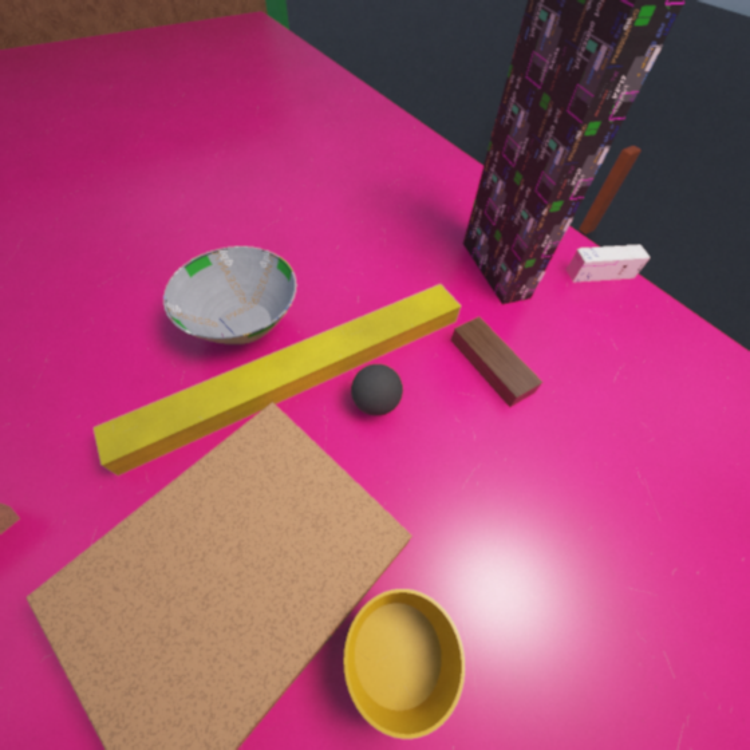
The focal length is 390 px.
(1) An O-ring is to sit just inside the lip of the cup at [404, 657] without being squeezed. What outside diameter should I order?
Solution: approx. 54 millimeters
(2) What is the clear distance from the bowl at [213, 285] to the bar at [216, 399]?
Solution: approx. 17 millimeters
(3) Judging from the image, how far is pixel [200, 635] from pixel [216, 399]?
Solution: approx. 146 millimeters
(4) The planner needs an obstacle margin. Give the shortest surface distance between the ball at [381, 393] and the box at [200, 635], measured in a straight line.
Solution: approx. 43 millimeters
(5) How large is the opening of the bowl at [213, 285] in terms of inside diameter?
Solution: approx. 101 millimeters
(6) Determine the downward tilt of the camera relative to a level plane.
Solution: approx. 57 deg
